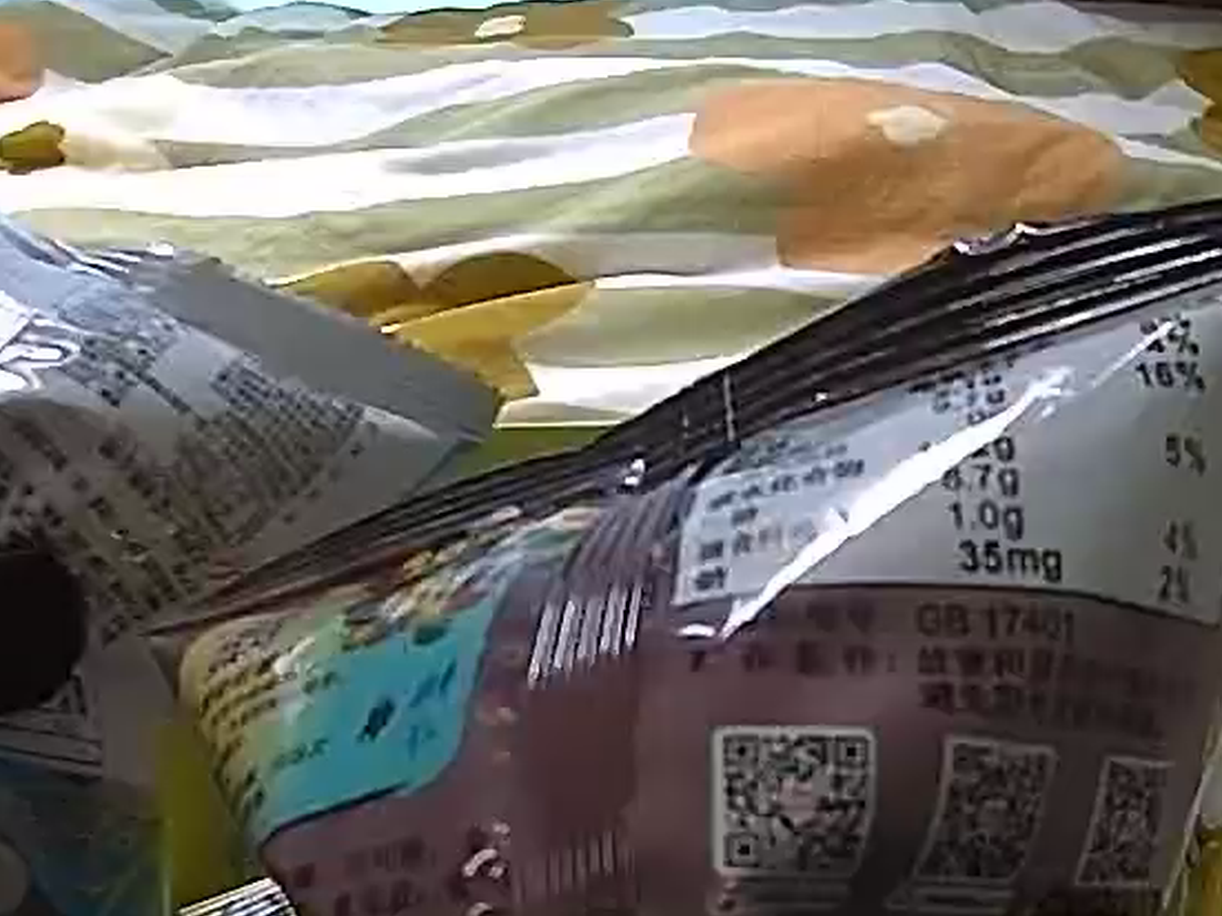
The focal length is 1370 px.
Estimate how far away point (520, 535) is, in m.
0.104
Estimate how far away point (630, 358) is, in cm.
75.5
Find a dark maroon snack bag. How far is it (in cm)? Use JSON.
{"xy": [777, 777], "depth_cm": 8.7}
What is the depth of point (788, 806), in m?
0.087
